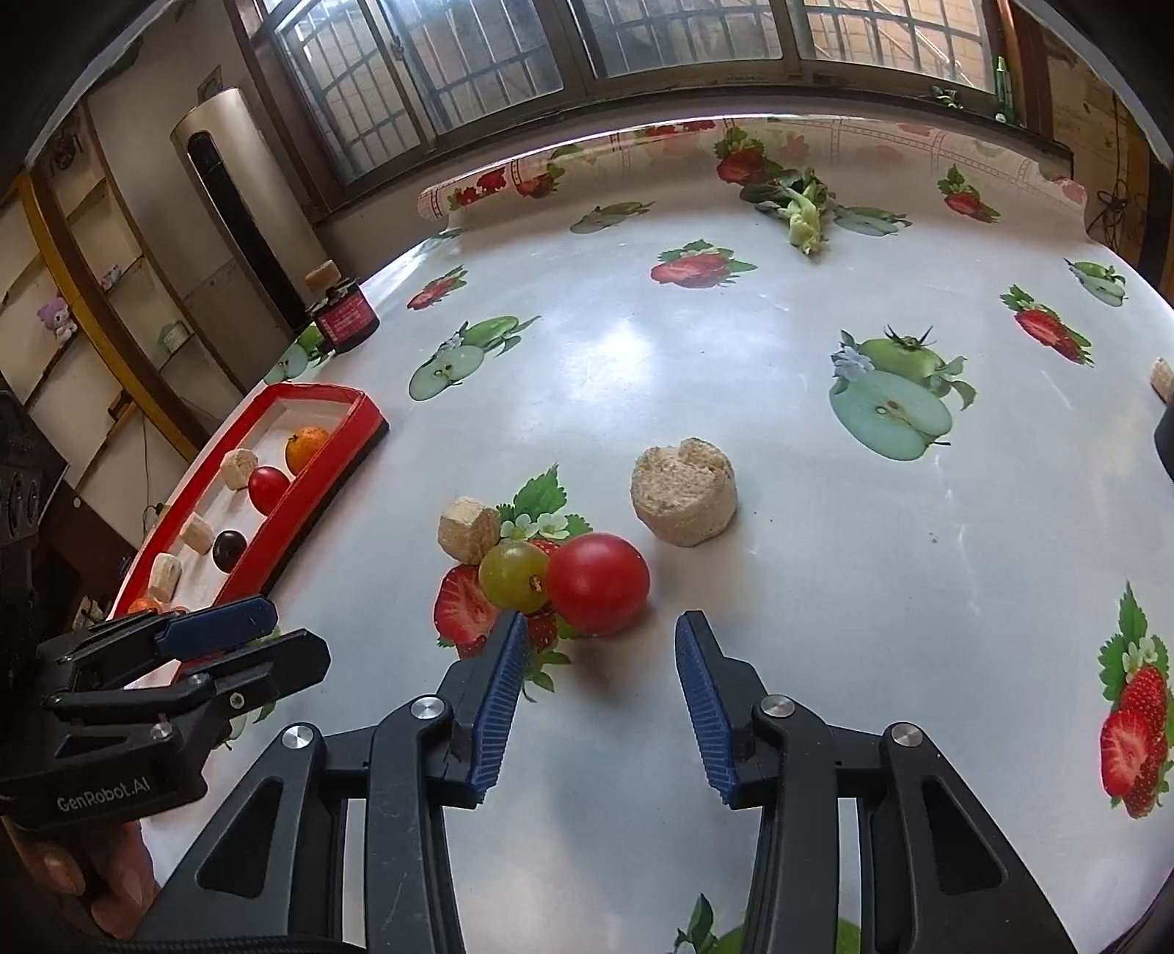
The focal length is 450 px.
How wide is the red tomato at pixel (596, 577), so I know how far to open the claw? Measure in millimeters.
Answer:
It measures about 32 millimeters.
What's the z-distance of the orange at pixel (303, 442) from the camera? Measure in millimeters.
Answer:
I'd say 233 millimeters.
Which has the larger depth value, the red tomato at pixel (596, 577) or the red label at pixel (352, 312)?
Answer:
Farther: the red label
